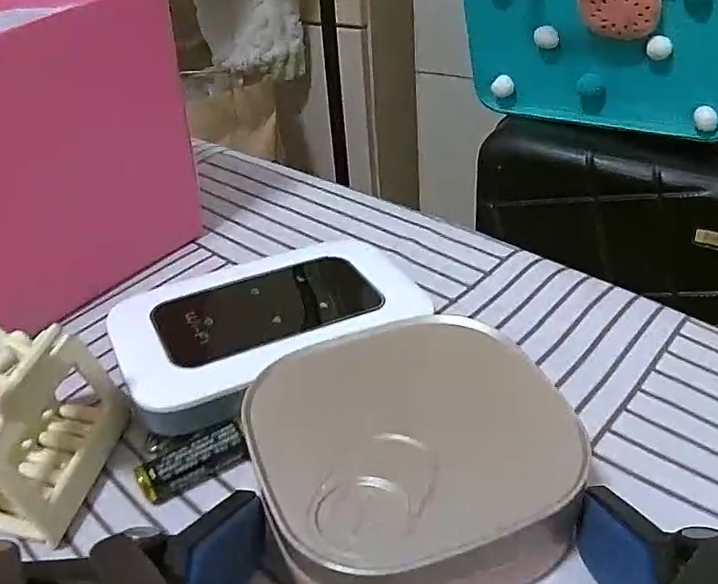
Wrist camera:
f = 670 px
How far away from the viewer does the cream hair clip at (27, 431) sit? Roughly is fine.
16 cm.
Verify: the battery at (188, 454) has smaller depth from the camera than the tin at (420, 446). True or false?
False.
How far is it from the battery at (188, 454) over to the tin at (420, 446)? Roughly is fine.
7 cm.
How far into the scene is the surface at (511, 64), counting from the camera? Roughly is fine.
73 cm.
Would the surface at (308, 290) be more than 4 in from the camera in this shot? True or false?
True.
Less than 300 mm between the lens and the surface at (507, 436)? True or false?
True.
